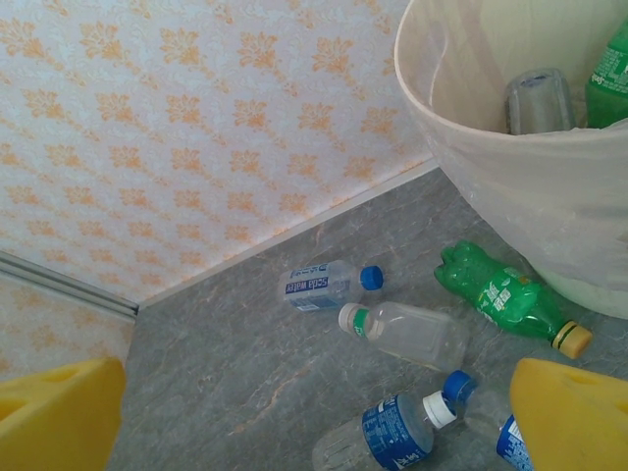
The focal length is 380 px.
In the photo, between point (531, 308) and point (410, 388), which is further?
point (410, 388)

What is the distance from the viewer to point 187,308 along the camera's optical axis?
81.1cm

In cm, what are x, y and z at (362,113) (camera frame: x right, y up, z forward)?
(6.5, 17.4, 56.0)

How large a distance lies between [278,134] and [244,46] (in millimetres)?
140

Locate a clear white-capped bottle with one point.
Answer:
(407, 334)

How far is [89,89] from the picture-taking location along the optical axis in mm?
513

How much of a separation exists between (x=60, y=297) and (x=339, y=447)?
764 mm

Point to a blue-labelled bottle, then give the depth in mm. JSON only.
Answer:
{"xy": [392, 432], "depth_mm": 380}

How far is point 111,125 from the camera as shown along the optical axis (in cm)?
55.8

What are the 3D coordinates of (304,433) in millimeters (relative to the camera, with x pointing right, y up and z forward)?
(-18, -267, 508)

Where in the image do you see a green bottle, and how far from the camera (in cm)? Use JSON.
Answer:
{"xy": [500, 299], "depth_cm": 38.3}

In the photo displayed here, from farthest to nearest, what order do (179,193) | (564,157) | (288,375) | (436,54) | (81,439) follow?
(179,193) → (288,375) → (436,54) → (564,157) → (81,439)

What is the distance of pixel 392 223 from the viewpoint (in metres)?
0.588

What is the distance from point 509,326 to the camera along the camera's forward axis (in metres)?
0.383

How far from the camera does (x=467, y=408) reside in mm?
374

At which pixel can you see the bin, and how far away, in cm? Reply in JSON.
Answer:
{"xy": [510, 186], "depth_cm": 21.3}

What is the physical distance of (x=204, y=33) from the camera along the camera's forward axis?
0.461 meters

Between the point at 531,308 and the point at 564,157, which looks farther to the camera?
the point at 531,308

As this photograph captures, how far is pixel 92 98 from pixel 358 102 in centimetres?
36.9

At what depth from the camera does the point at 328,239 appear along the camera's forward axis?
0.657 meters

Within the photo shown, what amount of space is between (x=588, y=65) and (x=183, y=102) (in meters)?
0.479

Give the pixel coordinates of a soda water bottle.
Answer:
[319,286]
